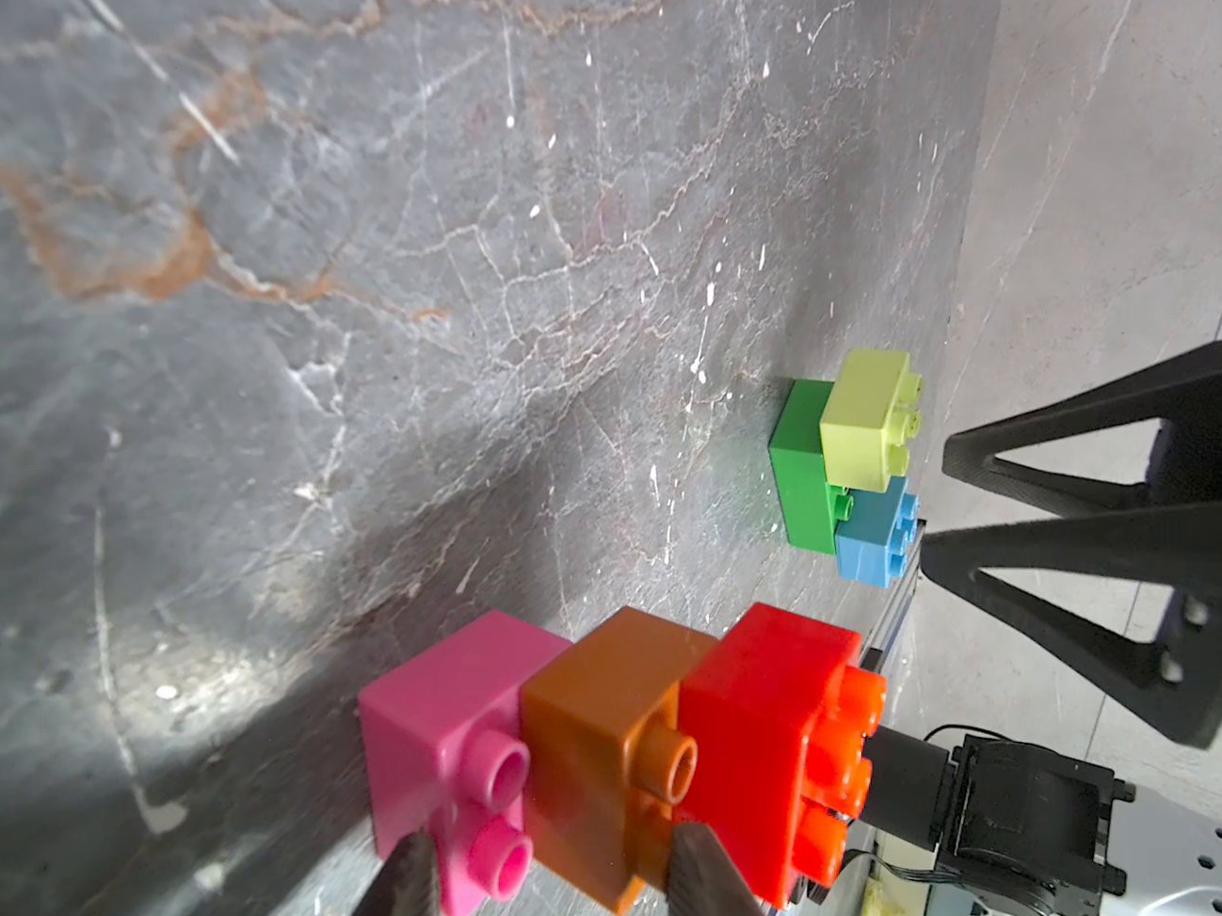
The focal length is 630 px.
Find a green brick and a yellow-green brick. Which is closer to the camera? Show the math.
Green brick: at (812, 505), depth ≈ 24.1 cm
Yellow-green brick: at (869, 423), depth ≈ 20.1 cm
Depths: 20.1 < 24.1
Closer to the camera: yellow-green brick
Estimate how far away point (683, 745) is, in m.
0.09
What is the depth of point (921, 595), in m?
0.70
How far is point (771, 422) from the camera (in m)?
0.22
